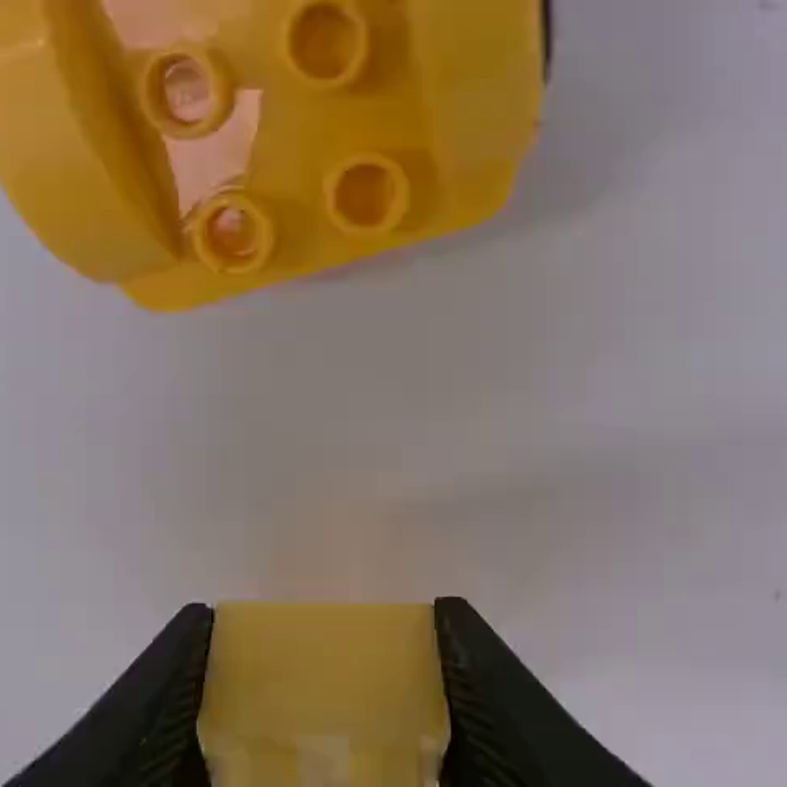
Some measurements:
Input: does the yellow block located at (x=325, y=681) fall within 25 millimetres of gripper tips
Output: Yes.
